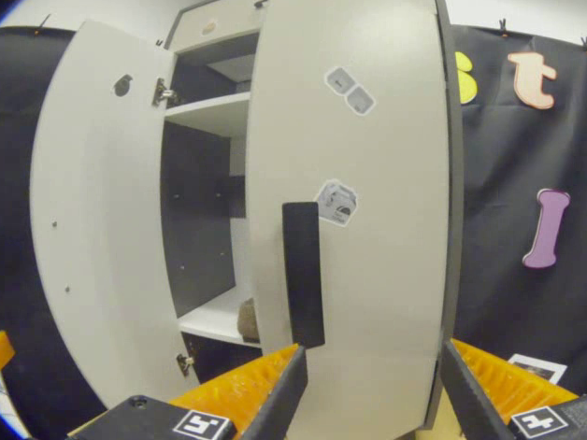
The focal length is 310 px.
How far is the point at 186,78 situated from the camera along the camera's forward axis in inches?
20.00

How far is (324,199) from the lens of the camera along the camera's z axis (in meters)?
0.321

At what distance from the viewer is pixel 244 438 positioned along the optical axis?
0.069m

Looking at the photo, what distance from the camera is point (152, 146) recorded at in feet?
1.522

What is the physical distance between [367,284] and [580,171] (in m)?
0.918

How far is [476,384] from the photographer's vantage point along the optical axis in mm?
82

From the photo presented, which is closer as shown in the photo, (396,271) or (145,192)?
(396,271)

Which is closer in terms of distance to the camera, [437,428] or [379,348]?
[379,348]

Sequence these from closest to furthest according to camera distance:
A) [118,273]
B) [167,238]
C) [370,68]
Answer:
[370,68] < [118,273] < [167,238]

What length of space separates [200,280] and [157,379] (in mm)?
266

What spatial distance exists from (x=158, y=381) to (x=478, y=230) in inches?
37.24

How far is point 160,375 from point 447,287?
1.687 ft

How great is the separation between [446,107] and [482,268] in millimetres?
691

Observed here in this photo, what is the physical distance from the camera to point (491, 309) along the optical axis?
770 mm

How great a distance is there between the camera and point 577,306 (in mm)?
632

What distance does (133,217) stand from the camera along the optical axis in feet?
1.431

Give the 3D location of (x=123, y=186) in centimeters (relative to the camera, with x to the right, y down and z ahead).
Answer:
(-27.2, -6.0, 41.3)

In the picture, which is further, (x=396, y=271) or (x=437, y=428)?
(x=437, y=428)

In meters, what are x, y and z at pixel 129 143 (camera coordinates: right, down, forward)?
(-0.271, -0.136, 0.412)

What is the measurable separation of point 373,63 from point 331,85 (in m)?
0.068

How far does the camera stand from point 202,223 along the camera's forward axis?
2.108 feet

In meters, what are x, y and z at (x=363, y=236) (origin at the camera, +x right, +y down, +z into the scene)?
(0.078, 0.022, 0.330)

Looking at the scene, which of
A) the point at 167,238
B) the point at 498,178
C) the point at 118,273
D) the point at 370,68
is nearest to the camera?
the point at 370,68
